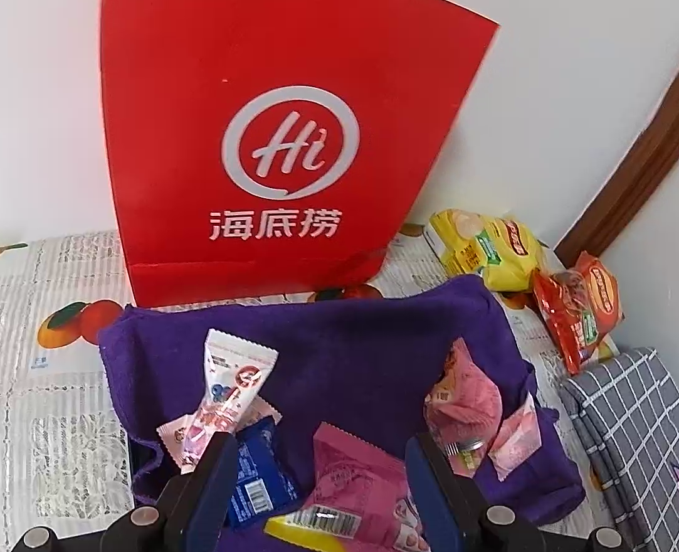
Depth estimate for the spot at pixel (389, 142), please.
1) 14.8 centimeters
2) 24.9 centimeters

2

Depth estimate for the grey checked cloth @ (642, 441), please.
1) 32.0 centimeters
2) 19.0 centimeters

1

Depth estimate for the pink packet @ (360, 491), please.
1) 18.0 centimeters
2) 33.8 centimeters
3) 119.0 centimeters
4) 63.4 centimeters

1

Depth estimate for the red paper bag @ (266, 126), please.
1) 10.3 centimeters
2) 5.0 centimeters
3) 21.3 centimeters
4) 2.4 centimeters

3

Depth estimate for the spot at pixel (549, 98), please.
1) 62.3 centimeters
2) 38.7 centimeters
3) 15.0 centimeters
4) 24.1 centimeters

2

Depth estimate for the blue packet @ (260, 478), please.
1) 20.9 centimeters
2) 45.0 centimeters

1

